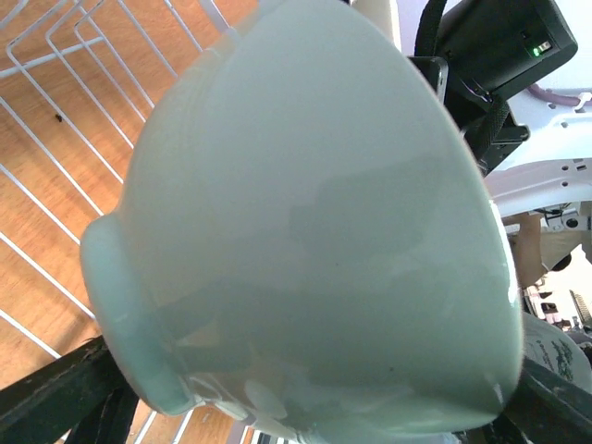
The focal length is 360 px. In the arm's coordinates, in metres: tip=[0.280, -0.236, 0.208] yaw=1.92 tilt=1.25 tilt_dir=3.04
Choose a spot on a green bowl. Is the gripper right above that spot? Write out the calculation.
Green bowl: at (314, 231)
Spot straight below the gripper: (9, 395)
Gap right in the image ≈ -0.037 m (as if seen from straight overhead; perspective puts the point's pixel right of the landing spot)
Gap up in the image ≈ 0.006 m
Image right, in the arm's axes = (cos(yaw), sin(yaw)) = (cos(1.92), sin(1.92)) = (-0.342, 0.940)
Image up, in the arm's axes = (-sin(yaw), cos(yaw)) = (-0.940, -0.342)
Move = gap right × image right + gap up × image up = -0.037 × (-0.342, 0.940) + 0.006 × (-0.940, -0.342) = (0.007, -0.037) m
Target = tip + move = (0.280, -0.236) + (0.007, -0.037) = (0.287, -0.273) m
Distance to move = √(0.007² + (-0.037)²) = 0.038 m
Lined up (within 0.02 m)? 0.038 ≥ 0.02, so no
